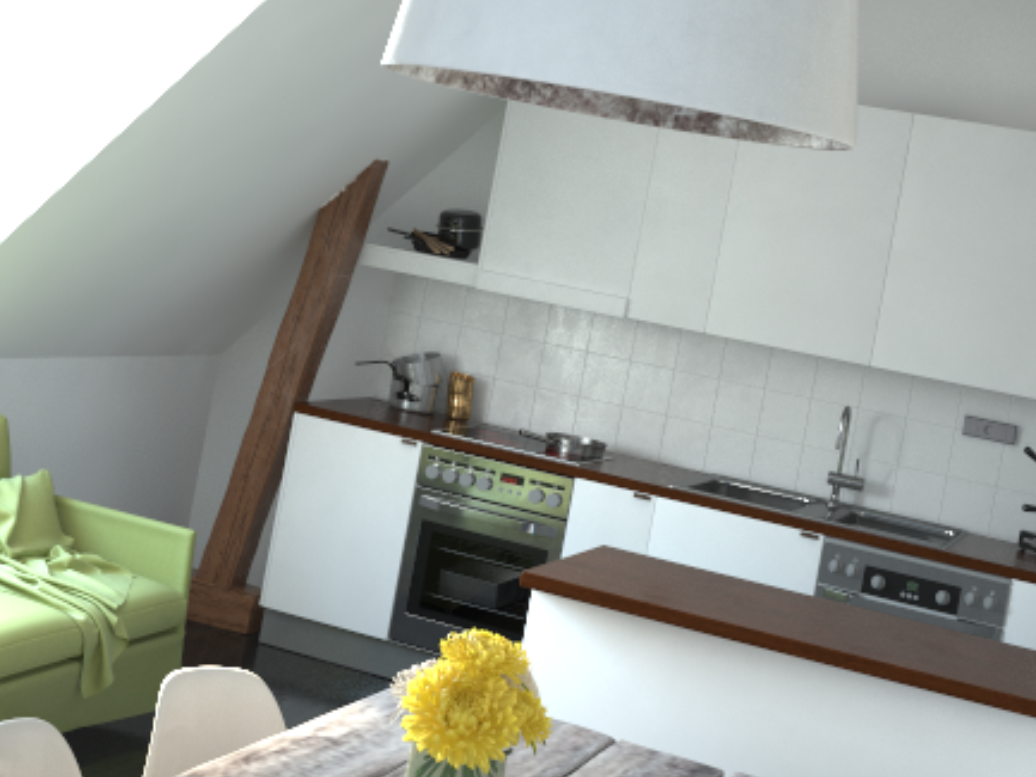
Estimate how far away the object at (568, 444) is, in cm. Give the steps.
Opposite edges: (518, 433), (606, 451)
Actual size ≈ 33.6 cm
Size in the image = √((606 − 518)² + (451 − 433)²) = 90 px
Focal length ≈ 2120 px
Depth = focal length × actual size ÷ size in the image = 2120 × 33.6 ÷ 90 = 791.5 cm
